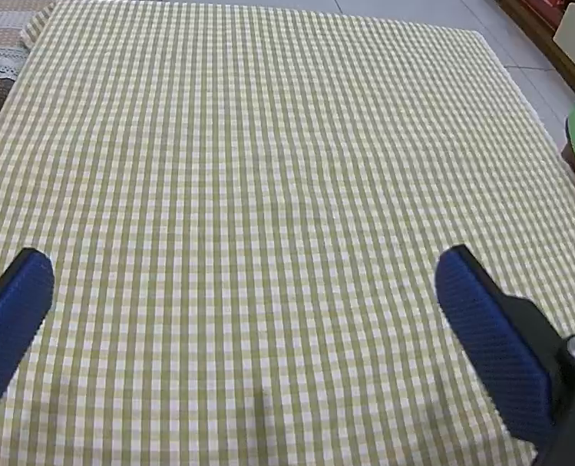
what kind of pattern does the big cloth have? it has a small gingham check in olive green and off-white.
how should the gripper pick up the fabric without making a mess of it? pinch it gently near an edge or corner and lift slowly so it doesn't bunch up.
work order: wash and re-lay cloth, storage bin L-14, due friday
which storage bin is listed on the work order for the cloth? bin L-14
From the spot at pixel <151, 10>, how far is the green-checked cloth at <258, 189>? 25.7 centimetres
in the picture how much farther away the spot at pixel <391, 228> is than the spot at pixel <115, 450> 11.8 centimetres
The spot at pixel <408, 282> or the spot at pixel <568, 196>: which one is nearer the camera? The spot at pixel <408, 282>
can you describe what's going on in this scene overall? a large piece of fabric is spread out and fills most of the view, with nothing resting on the middle of it. two blue-padded gripper fingers come in from the left and right, and some pale floor tiles show at the top. there are also bits of other things cut off at the edges.
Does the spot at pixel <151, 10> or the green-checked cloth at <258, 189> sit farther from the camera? The spot at pixel <151, 10>
